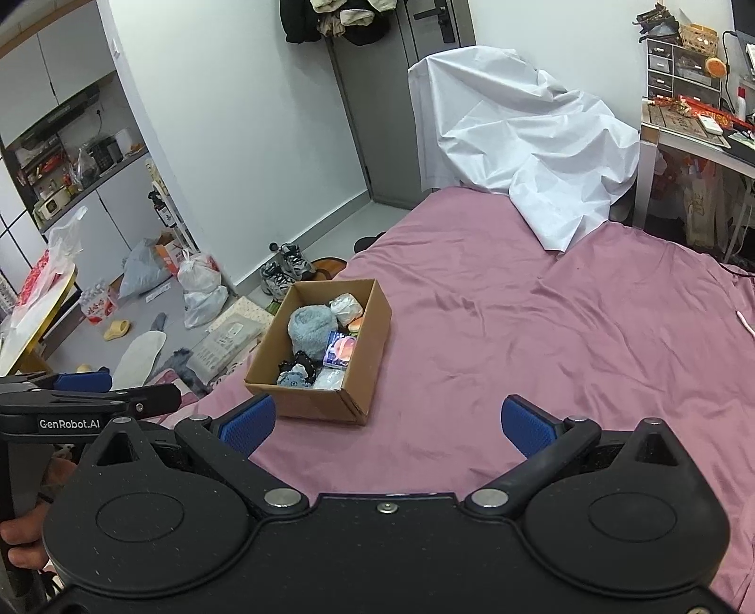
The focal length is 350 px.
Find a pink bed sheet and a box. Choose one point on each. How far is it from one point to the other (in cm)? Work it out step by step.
Pink bed sheet: at (622, 329), depth ~ 44.1 cm
Box: at (347, 404), depth ~ 41.9 cm
Difference in the image plane ~ 40.9 cm
Depth difference = 44.1 - 41.9 = 2.2 cm
Total distance = sqrt(difference in the image plane**2 + depth difference**2) = sqrt(40.9**2 + 2.2**2) = 41.0 cm
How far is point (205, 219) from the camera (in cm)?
130.2
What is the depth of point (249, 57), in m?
1.103
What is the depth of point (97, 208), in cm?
167.5
